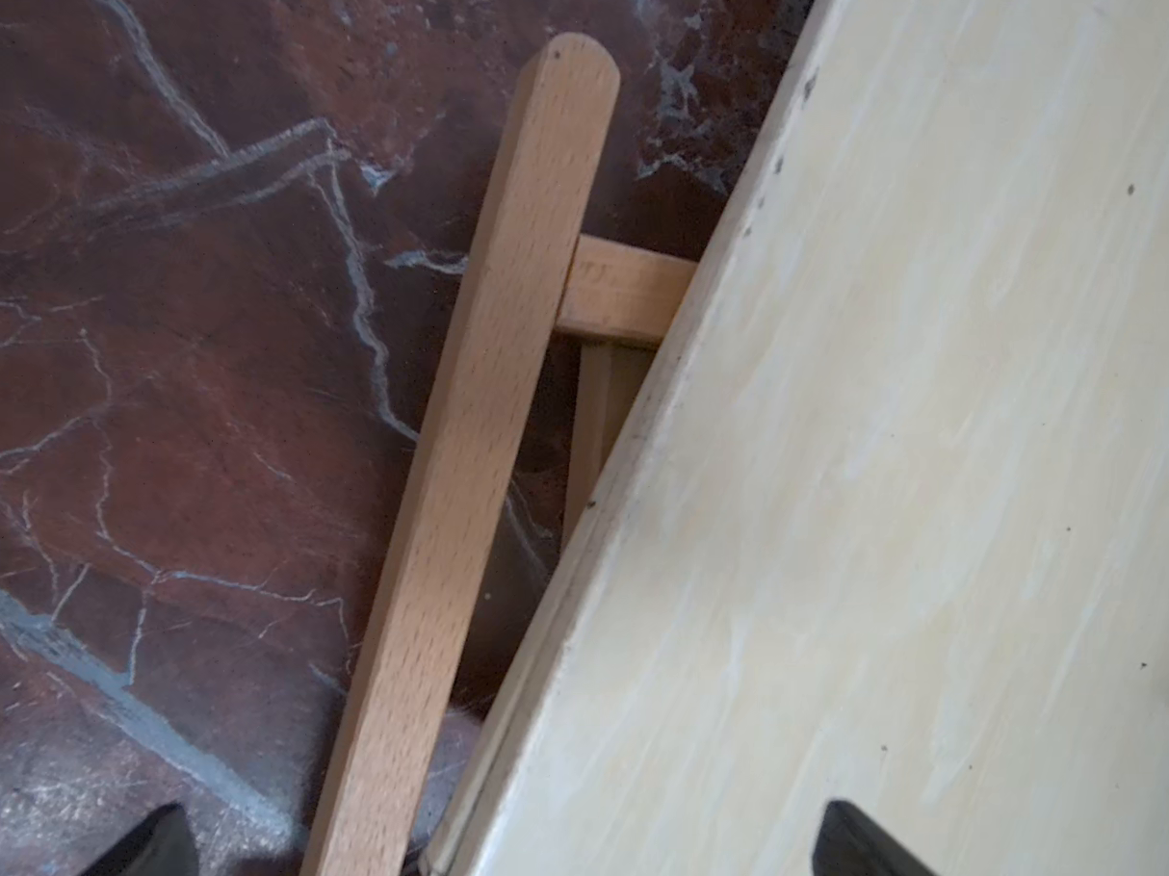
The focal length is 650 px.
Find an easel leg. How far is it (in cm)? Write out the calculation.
Pixel: (464, 514)
Opposite edges: (392, 535), (487, 561)
Apparent size = √((487 - 392)² + (561 - 535)²) = 98 px
Physical size ≈ 2.0 cm
Distance = focal length · physical size / apparent size = 650 · 2.0 / 98 = 13.3 cm
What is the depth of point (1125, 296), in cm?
18.5
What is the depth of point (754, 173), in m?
0.14
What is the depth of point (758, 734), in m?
0.15
